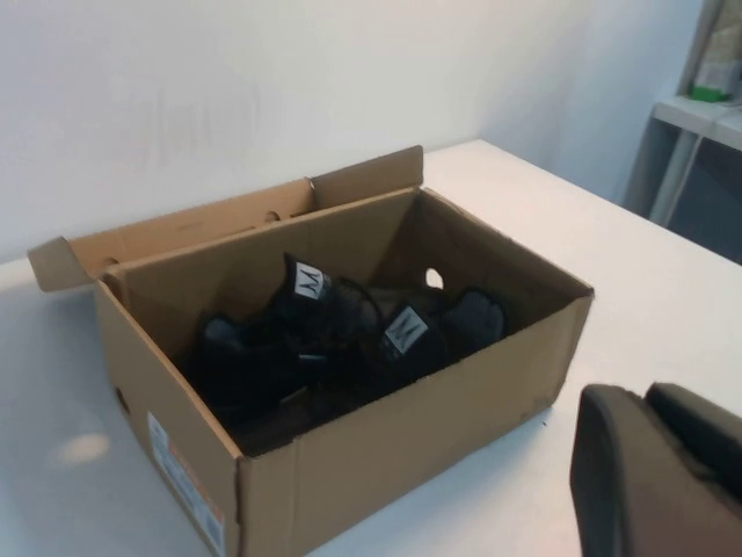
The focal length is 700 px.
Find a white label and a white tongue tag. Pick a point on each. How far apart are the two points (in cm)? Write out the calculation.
White label: pixel (408, 327), depth ≈ 50.9 cm
White tongue tag: pixel (310, 279), depth ≈ 54.4 cm
Offset across the image ≈ 8.3 cm
Depth offset = 54.4 − 50.9 = 3.5 cm
Straight-line distance = √(offset across the image² + depth offset²) = √(8.3² + 3.5²) = 9.0 cm
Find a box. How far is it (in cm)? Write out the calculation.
Location: (362, 221)
Opposite edges: (131, 425), (474, 217)
Size in pixels = √((474 − 131)² + (425 − 217)²) = 401 px
Real size ≈ 33.6 cm
Distance = focal length × real size / size in pixels = 700 × 33.6 / 401 = 58.7 cm
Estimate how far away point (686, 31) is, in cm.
128.8
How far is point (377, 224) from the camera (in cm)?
66.6
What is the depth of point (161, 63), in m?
0.726
